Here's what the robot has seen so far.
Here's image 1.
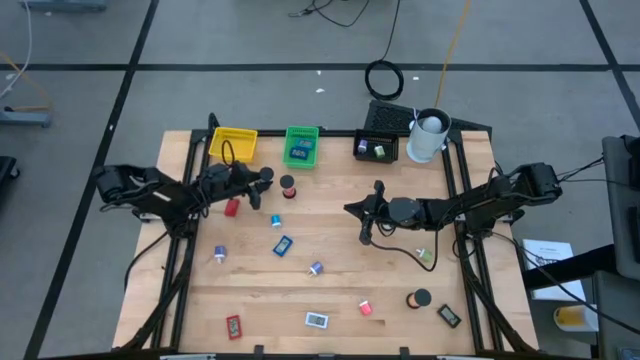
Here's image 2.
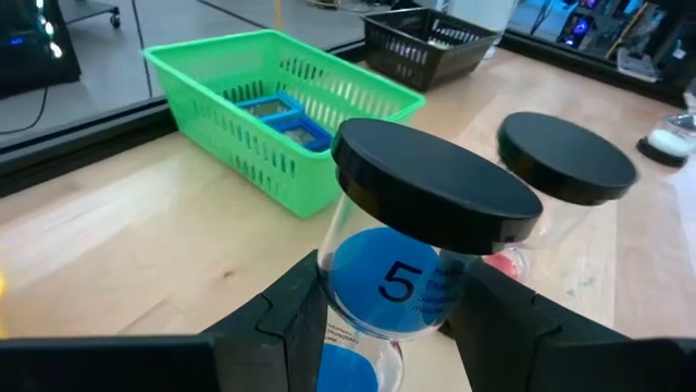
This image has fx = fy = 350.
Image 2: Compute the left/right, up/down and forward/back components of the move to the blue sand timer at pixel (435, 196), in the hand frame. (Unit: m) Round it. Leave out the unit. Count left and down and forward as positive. [+0.00, -0.04, -0.04]
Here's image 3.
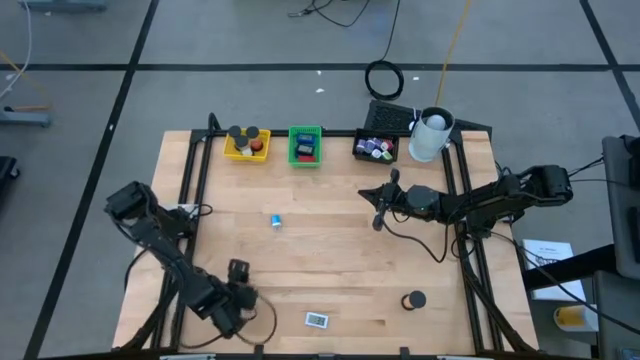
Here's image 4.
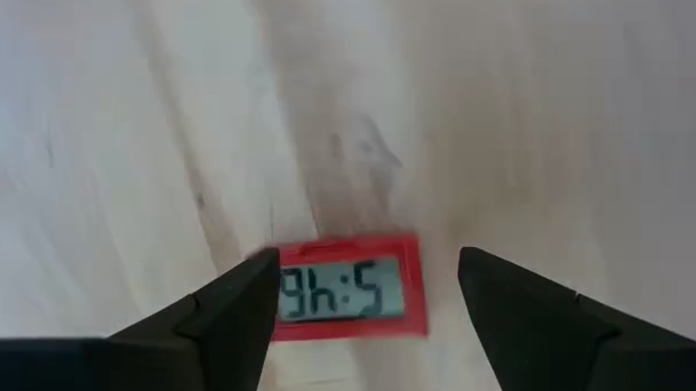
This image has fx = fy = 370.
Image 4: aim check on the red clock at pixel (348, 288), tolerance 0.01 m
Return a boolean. false
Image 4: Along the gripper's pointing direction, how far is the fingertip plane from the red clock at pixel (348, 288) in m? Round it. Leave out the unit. 0.02
